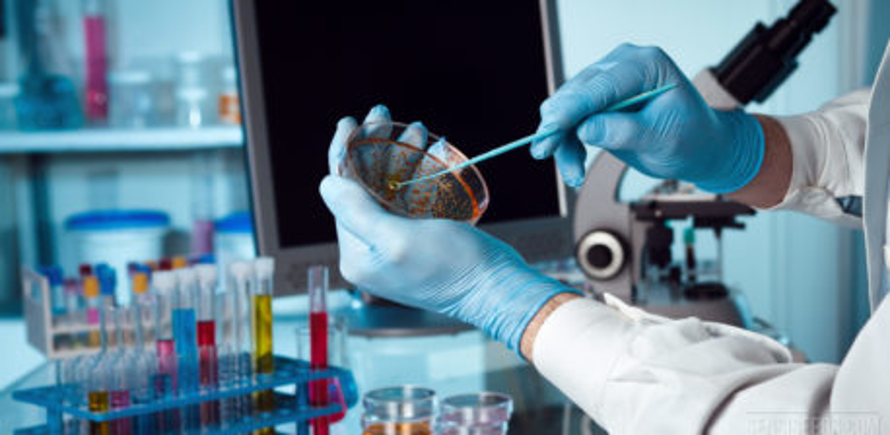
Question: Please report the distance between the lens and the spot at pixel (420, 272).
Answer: About 0.926 m from the camera.

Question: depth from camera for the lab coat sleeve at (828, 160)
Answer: The depth is 1.174 m.

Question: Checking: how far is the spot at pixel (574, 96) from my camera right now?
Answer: The depth is 0.992 m.

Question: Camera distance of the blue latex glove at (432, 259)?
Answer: About 0.917 m from the camera.

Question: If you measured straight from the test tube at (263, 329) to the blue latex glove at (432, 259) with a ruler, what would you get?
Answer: 0.217 m or so.

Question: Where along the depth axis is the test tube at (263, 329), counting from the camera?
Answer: Approximately 1.087 m.

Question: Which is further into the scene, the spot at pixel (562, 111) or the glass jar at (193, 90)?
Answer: The glass jar at (193, 90) is the more distant one.

